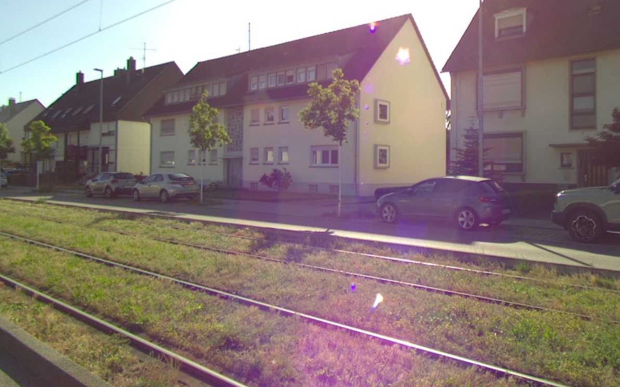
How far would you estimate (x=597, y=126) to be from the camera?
1993 centimetres

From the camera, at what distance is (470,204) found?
44.6 ft

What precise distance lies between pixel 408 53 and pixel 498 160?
1237 centimetres

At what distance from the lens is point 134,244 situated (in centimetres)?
1113

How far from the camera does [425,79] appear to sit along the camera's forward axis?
112 ft

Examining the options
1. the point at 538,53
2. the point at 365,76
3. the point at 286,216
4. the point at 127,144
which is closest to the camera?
the point at 286,216

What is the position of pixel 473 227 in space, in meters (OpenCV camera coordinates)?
(4.39, 0.89, 13.65)

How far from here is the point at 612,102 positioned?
1948cm

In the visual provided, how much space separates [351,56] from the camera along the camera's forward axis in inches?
1246

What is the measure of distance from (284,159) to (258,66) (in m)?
10.1

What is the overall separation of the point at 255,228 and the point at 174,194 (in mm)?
11503

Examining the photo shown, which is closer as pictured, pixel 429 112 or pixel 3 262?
pixel 3 262

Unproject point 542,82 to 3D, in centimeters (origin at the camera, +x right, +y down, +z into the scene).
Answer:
(1014, -469, 2146)

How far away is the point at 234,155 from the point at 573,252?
1191 inches

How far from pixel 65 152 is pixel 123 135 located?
27.9ft

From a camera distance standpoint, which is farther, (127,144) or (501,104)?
(127,144)

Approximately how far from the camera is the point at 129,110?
169ft

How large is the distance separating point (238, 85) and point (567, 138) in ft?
83.6

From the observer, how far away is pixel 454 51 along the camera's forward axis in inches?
997

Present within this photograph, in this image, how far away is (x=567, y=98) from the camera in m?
20.8

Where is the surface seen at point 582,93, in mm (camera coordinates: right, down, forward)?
(11351, -4016, 20388)

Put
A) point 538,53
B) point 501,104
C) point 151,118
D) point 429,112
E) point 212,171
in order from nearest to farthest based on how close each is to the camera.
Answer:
point 538,53
point 501,104
point 429,112
point 212,171
point 151,118
